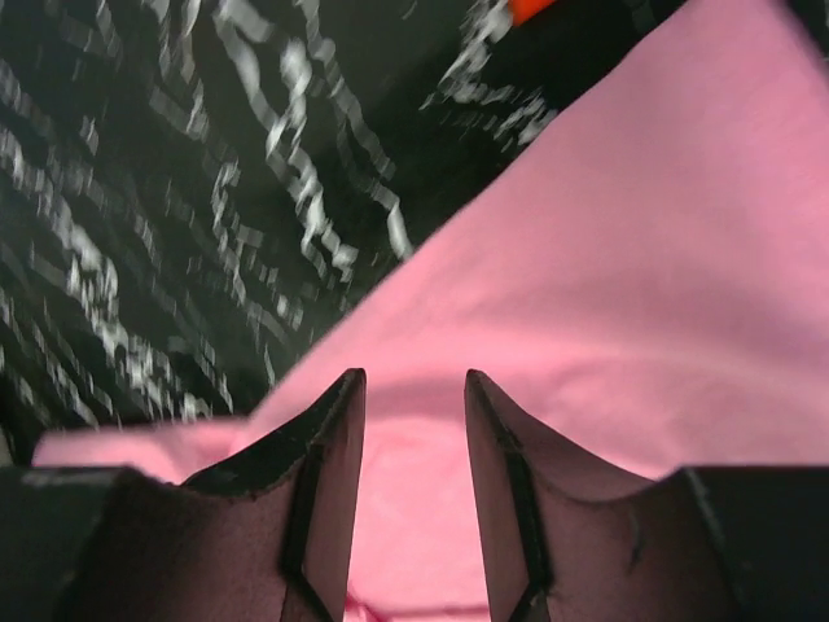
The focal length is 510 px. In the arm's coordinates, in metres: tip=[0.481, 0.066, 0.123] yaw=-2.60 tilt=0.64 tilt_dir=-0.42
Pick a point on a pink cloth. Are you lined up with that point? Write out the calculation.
Pink cloth: pixel (635, 281)
Spot straight below the gripper: (506, 283)
Offset right in the image: about 0.057 m
Offset up in the image: about 0.006 m
Image right, in the arm's axes = (cos(yaw), sin(yaw)) = (cos(-2.60), sin(-2.60)) = (-0.857, -0.516)
Image up, in the arm's axes = (-sin(yaw), cos(yaw)) = (0.516, -0.857)
Move = offset right * image right + offset up * image up = 0.057 * (-0.857, -0.516) + 0.006 * (0.516, -0.857) = (-0.046, -0.035) m
Target = tip + move = (0.481, 0.066) + (-0.046, -0.035) = (0.435, 0.031) m
Distance to move = sqrt((-0.046)^2 + (-0.035)^2) = 0.058 m
Lined up (within 0.02 m)? 0.058 >= 0.02, so no
